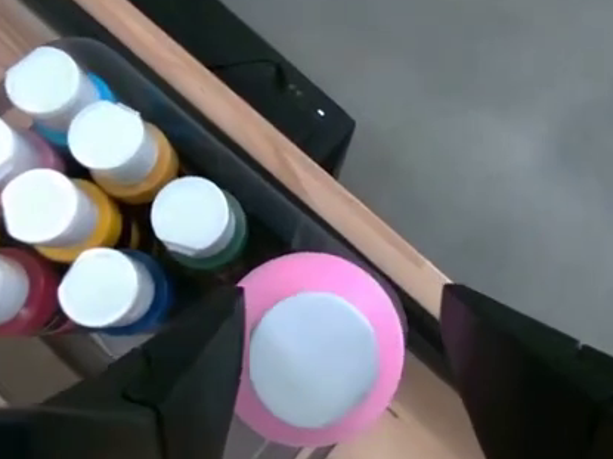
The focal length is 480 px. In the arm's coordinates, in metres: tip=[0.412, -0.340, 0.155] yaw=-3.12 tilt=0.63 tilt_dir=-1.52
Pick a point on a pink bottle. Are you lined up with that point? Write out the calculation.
Pink bottle: at (315, 344)
Where the gripper would land if lowered straight down: (353, 303)
Gap right in the picture ~ -0.008 m
Gap up in the picture ~ -0.010 m
Picture right, in the arm's axes = (cos(yaw), sin(yaw)) = (cos(-3.12), sin(-3.12)) = (-1.000, -0.022)
Picture up, in the arm's axes = (-sin(yaw), cos(yaw)) = (0.022, -1.000)
Move = gap right * picture right + gap up * picture up = -0.008 * (-1.000, -0.022) + (-0.010) * (0.022, -1.000) = (0.008, 0.010) m
Target = tip + move = (0.412, -0.340) + (0.008, 0.010) = (0.420, -0.330) m
Length of the move = sqrt(0.008**2 + 0.010**2) = 0.013 m
Lined up (within 0.02 m)? 0.013 < 0.02, so yes
